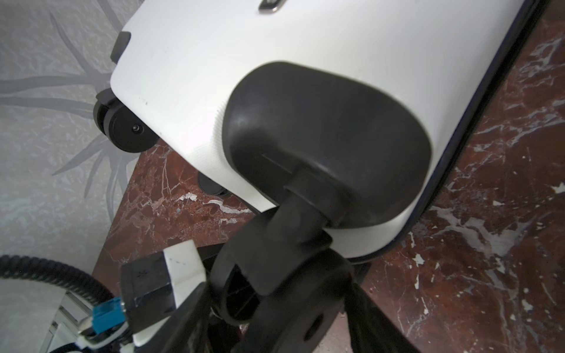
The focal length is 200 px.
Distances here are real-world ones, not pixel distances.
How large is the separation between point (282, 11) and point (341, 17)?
34 mm

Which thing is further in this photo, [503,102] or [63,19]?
[63,19]

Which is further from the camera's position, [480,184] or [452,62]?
[480,184]

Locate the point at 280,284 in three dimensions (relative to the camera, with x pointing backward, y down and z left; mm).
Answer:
(-70, 35, -2)

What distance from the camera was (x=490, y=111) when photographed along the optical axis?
23.6cm

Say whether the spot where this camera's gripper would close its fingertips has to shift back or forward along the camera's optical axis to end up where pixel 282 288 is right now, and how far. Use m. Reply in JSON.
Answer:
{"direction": "back", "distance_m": 0.024}

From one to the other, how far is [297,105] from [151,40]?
173 millimetres

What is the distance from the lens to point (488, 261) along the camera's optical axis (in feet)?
0.65

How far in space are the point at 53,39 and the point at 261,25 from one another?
1.886 feet

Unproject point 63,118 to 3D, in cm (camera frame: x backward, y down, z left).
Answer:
(-43.2, -12.2, 45.9)

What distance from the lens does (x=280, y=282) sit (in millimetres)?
69

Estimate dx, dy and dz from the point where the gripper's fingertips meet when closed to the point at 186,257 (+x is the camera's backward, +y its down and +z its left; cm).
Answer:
(-4.0, 0.0, 5.9)

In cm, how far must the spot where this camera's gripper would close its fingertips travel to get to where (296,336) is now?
2.3

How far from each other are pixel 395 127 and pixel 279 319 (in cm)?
7.0

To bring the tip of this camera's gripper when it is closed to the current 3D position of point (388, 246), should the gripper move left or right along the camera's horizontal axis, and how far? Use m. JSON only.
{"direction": "right", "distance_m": 0.070}

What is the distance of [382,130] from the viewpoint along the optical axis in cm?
6.2

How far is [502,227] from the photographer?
202mm

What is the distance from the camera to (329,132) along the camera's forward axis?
2.58 inches

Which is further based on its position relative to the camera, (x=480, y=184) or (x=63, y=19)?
(x=63, y=19)

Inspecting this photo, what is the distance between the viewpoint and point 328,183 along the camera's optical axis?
6.8 centimetres

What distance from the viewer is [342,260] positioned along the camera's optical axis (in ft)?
0.27

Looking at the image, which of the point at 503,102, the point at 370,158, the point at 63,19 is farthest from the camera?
the point at 63,19

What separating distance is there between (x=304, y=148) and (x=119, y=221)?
0.55 metres

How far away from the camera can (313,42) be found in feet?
0.28

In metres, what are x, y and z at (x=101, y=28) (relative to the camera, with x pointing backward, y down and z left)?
(-0.473, -0.332, 0.412)

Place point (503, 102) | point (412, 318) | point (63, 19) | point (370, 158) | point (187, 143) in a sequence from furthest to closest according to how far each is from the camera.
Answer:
point (63, 19) → point (503, 102) → point (412, 318) → point (187, 143) → point (370, 158)
